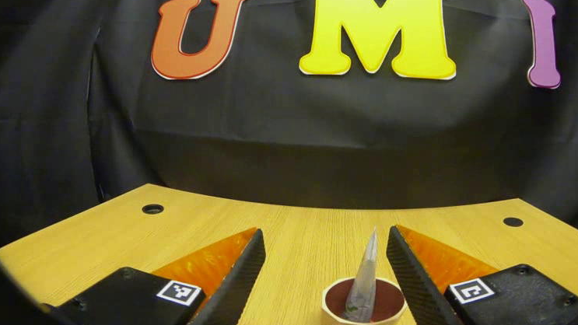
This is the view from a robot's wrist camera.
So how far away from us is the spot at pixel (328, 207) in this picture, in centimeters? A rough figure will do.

55 centimeters

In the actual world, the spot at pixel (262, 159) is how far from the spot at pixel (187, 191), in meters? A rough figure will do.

0.25 meters

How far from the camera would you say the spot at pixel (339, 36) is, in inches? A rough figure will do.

17 inches

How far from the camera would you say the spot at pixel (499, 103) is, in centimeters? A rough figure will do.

40 centimeters

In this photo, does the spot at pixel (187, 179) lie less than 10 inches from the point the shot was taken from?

nope

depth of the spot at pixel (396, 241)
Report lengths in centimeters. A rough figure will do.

13 centimeters

